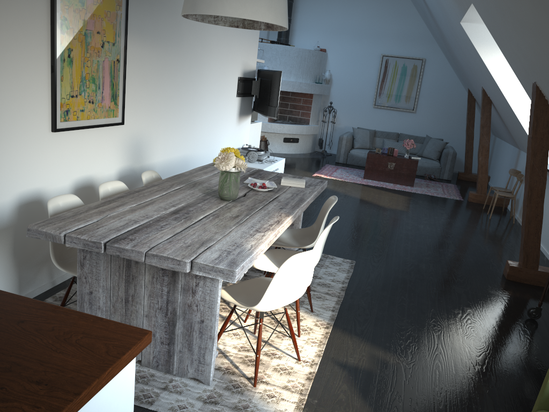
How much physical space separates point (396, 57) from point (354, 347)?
8.97 metres

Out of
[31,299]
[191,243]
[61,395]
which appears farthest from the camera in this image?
[191,243]

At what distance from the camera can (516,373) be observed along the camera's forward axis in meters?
3.04

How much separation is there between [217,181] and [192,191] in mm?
415

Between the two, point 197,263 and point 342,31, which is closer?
point 197,263

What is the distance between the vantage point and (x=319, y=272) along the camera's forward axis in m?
4.28

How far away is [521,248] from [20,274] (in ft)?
14.2

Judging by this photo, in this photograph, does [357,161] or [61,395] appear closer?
[61,395]

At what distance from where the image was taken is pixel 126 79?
387 centimetres

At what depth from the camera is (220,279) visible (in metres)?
2.20

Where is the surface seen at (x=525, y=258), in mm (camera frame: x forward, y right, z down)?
(4565, 2412, 507)

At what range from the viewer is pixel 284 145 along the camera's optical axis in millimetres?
10769

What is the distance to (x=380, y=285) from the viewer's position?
415cm

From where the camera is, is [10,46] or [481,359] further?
[481,359]

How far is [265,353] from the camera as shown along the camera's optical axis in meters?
2.93

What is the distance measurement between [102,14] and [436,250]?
4015mm

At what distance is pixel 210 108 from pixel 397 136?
6009 millimetres

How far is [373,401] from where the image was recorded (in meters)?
2.61

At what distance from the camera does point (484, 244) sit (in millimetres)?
5711

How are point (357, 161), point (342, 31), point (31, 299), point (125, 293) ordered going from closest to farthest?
point (31, 299)
point (125, 293)
point (357, 161)
point (342, 31)

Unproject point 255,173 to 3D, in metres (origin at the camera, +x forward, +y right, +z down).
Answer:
(4.31, -0.17, -0.29)

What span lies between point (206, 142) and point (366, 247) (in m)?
2.22

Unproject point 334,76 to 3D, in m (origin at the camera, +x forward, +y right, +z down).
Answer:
(11.20, 1.41, -3.04)
